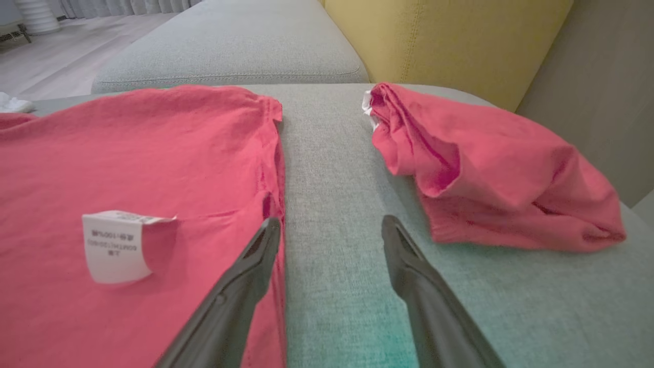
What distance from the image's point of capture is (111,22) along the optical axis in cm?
237.1

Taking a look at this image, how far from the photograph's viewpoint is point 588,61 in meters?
0.41

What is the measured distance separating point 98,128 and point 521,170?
29.7 centimetres

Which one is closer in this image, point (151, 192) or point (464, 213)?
point (464, 213)

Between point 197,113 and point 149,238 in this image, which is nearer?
point 149,238

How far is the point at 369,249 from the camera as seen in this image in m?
0.14

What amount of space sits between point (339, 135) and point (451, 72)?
1.179 feet

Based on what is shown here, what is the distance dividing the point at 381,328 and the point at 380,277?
0.03m

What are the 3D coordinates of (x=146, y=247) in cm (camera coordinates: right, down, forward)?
(-8.1, 1.9, 11.1)

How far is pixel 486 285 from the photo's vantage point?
0.13 metres

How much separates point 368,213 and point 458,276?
60 mm

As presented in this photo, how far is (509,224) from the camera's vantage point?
133 mm

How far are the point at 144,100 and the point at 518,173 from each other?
267 millimetres

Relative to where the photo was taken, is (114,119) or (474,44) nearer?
(114,119)

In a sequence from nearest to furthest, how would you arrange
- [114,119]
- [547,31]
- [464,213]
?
1. [464,213]
2. [114,119]
3. [547,31]

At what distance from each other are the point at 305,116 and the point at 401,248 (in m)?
0.19

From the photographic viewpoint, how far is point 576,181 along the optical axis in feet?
0.46

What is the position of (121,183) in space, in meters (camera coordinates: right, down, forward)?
(-0.135, -0.013, 0.161)

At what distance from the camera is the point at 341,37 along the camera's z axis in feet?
2.05

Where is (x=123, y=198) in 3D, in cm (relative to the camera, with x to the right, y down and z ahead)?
(-12.6, -0.4, 15.3)

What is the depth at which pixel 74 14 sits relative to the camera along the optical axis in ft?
8.43

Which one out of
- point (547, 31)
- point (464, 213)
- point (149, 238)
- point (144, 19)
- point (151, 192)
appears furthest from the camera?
point (144, 19)

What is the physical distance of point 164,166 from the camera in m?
0.17
